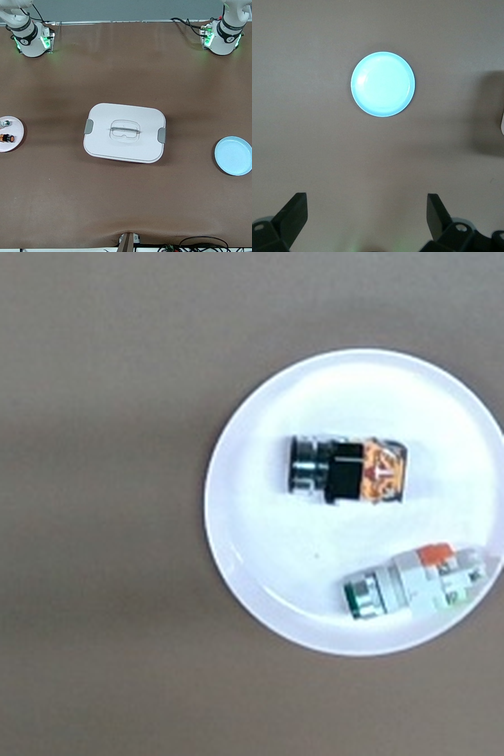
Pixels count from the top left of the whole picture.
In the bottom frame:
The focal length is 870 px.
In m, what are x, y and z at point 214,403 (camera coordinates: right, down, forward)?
(-0.022, -0.059, 0.526)

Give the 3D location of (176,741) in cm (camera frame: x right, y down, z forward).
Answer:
(-5.0, 15.7, 57.1)

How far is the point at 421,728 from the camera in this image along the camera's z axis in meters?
0.560

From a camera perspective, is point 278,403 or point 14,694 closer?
point 278,403

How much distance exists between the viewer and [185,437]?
531 millimetres

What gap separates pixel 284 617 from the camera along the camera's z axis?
53.9 cm

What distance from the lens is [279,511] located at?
532 mm

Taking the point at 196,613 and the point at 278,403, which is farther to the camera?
the point at 196,613

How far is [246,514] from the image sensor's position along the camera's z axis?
1.745 feet

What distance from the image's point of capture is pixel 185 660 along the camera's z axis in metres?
0.559

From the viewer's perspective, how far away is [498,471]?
20.33 inches

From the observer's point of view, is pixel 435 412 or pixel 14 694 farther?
pixel 14 694

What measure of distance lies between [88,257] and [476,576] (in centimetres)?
29.3

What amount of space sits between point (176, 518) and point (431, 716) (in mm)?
208

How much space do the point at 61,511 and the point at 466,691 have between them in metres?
0.281

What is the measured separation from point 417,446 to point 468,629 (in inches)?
4.79

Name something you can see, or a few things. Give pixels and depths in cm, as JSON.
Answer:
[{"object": "plate", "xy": [356, 397], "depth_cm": 51.5}]

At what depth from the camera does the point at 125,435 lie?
20.97 inches
